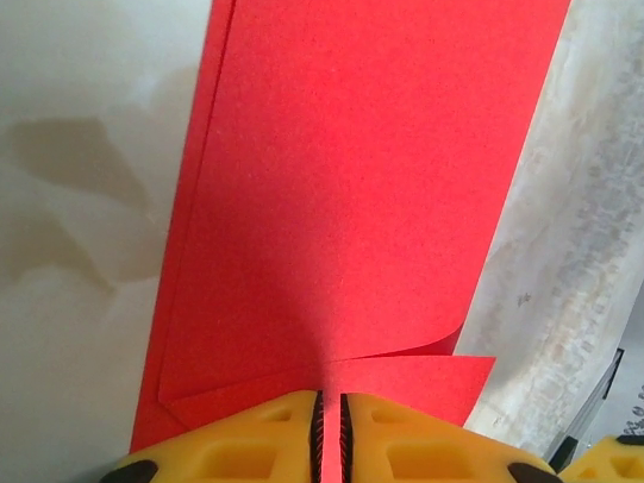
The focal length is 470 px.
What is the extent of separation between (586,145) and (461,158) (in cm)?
10.6

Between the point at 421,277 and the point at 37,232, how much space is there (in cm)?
8.4

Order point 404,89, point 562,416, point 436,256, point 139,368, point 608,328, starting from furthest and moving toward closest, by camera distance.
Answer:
point 608,328
point 562,416
point 436,256
point 404,89
point 139,368

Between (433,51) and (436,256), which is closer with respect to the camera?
(433,51)

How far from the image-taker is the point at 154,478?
0.061 metres

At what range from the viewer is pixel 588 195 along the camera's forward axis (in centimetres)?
21.2

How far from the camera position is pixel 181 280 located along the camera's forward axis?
6.4 centimetres

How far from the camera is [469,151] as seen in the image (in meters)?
0.110

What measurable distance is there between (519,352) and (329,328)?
151mm

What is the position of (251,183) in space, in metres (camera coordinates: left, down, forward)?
(0.010, -0.008, 0.068)

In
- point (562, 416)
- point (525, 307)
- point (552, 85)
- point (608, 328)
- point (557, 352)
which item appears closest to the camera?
point (552, 85)

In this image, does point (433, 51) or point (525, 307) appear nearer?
point (433, 51)

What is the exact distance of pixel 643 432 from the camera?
617 mm

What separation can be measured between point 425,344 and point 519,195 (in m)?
0.059

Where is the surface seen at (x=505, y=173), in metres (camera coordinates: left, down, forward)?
(-0.051, -0.019, 0.128)

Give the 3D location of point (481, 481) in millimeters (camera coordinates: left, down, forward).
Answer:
(-21, 31, 60)

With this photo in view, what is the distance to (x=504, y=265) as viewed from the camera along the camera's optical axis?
0.156 metres

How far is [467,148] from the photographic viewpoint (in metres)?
0.109

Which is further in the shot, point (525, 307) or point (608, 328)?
point (608, 328)

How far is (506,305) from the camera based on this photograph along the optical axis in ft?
0.566

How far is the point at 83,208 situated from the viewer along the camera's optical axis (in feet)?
0.166

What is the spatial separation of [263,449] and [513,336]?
0.496 feet

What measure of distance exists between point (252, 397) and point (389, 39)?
66 millimetres
